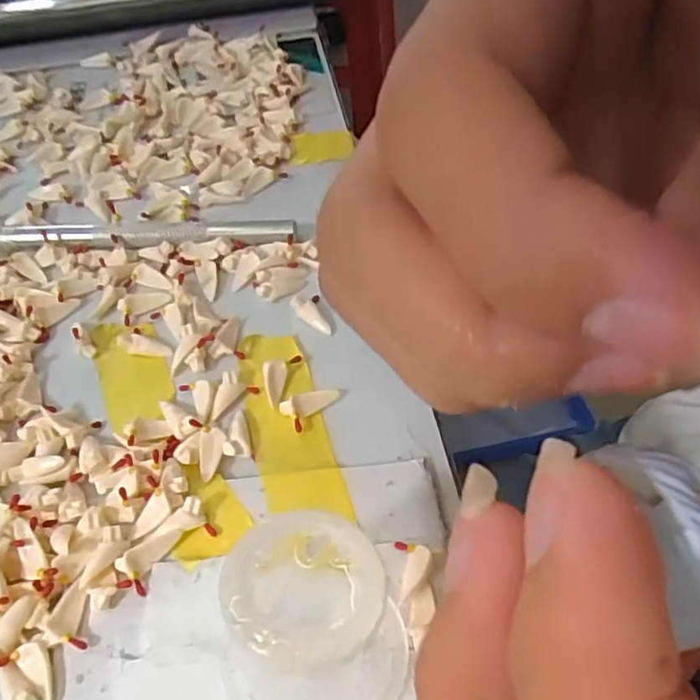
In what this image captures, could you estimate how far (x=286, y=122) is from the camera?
0.272m

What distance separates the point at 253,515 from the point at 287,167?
149 millimetres

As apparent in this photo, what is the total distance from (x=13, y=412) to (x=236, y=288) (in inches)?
3.03

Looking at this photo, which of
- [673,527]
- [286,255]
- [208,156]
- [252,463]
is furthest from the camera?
[208,156]

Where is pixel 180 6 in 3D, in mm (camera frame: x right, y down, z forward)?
(-82, -159, 327)

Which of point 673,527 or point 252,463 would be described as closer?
point 673,527

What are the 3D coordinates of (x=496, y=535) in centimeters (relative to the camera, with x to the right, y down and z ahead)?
(1.7, 2.2, 7.3)

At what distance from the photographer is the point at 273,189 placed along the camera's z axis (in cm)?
24.6

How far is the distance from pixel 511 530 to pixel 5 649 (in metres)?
0.117

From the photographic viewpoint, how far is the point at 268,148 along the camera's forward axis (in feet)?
0.849

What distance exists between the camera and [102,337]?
19.9 cm

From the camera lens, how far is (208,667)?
122mm

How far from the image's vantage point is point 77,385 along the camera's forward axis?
0.612 feet

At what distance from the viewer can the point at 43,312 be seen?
20.1cm

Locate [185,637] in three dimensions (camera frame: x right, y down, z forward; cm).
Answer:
(-3.5, 6.2, 12.7)

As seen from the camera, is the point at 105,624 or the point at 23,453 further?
the point at 23,453

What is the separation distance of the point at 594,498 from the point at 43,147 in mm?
274

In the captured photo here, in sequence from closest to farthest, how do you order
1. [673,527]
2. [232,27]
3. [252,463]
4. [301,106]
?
[673,527], [252,463], [301,106], [232,27]

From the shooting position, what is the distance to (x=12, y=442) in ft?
0.548

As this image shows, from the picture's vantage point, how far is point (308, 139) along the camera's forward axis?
0.879 ft

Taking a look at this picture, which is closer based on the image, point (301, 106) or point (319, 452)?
point (319, 452)

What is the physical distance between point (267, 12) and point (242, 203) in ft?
0.487

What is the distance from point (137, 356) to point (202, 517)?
6.4 centimetres
